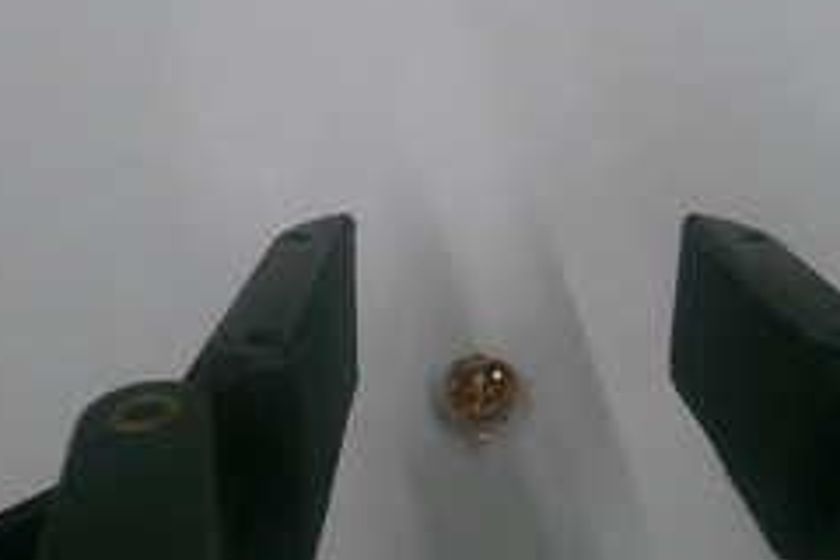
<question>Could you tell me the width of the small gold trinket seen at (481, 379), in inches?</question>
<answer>around 0.4 inches</answer>
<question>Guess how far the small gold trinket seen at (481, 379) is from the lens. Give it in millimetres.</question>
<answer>around 125 millimetres</answer>
